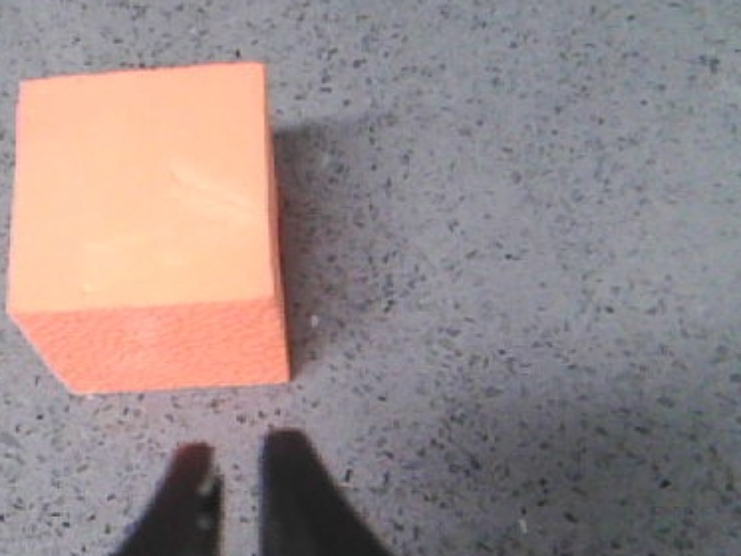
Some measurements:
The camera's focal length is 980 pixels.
Question: whats the distance gripper tips -> the orange cube
Reply in plain English.
Answer: Right now, the orange cube is 10.7cm from the gripper tips.

